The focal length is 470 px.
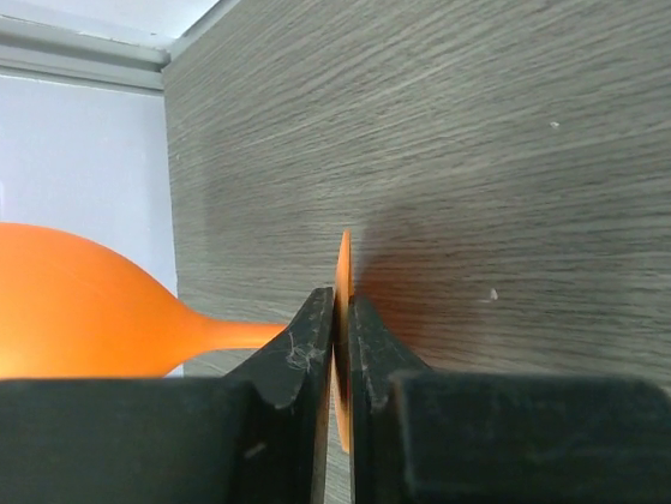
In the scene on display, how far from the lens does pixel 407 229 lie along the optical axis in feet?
0.574

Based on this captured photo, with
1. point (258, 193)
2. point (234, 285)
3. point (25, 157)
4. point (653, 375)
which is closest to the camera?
point (653, 375)

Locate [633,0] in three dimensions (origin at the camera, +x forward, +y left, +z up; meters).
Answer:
(0.112, -0.073, 0.062)

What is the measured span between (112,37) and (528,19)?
328 millimetres

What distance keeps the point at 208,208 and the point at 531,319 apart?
0.737ft

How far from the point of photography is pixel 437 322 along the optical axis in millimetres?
167

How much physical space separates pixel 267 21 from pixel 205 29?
0.331 feet

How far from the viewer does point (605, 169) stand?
0.120 metres

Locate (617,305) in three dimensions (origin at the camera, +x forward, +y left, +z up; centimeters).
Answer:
(12.0, -7.3, -1.4)

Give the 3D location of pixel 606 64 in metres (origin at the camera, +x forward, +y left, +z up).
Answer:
(0.118, -0.070, 0.048)

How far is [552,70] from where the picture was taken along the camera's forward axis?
12.8cm

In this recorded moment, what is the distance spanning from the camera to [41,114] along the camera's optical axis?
354 mm

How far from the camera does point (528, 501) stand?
30 mm

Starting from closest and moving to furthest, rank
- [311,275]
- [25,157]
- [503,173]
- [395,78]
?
1. [503,173]
2. [395,78]
3. [311,275]
4. [25,157]

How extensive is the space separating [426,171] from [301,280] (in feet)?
0.299

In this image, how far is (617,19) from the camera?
0.378ft

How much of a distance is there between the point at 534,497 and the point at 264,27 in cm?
25.3

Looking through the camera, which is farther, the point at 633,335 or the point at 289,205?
the point at 289,205

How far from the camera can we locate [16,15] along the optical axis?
314mm

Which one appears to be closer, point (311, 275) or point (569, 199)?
point (569, 199)

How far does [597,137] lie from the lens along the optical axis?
0.121 metres

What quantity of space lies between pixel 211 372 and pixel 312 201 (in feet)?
0.535

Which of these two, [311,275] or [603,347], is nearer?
[603,347]
